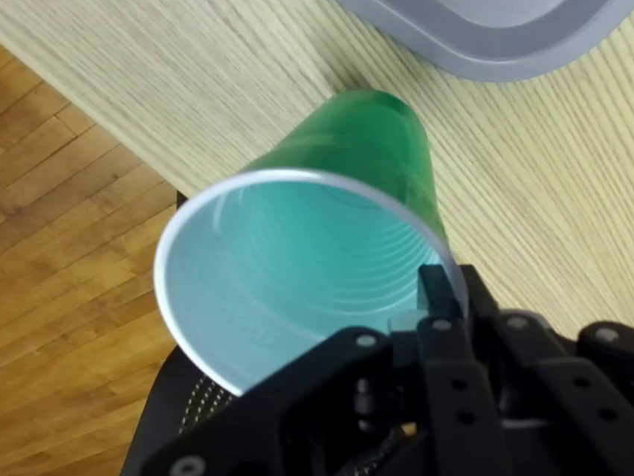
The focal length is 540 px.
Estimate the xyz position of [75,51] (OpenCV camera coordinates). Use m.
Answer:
(-0.117, -0.091, 0.274)

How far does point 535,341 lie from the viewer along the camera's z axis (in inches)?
4.57

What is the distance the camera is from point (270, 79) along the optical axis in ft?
0.904

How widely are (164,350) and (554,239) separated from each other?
1482 millimetres

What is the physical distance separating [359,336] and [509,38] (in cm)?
18.7

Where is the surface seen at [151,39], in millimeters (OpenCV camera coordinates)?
(-79, -95, 267)

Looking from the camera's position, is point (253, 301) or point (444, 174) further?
point (444, 174)

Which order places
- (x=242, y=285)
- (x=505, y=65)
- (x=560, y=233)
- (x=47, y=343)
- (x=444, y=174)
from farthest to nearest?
1. (x=47, y=343)
2. (x=560, y=233)
3. (x=444, y=174)
4. (x=505, y=65)
5. (x=242, y=285)

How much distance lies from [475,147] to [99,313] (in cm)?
146.1

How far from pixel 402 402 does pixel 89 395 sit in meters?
1.933

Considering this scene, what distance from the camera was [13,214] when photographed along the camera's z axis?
1330 mm

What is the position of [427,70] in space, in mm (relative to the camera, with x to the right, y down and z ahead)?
(55, -83, 267)

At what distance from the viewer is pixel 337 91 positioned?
0.910 ft

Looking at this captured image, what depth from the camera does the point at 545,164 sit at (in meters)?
0.298

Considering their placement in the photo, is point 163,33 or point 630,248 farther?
point 630,248

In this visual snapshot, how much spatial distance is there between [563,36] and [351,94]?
9.8cm

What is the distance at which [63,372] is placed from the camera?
175.5cm

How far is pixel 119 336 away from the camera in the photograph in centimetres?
161.5

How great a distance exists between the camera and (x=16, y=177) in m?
1.255

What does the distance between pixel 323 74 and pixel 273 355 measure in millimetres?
149

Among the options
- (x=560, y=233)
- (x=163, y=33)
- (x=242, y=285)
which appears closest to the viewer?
(x=242, y=285)

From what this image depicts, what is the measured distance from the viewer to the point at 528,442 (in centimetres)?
9.0
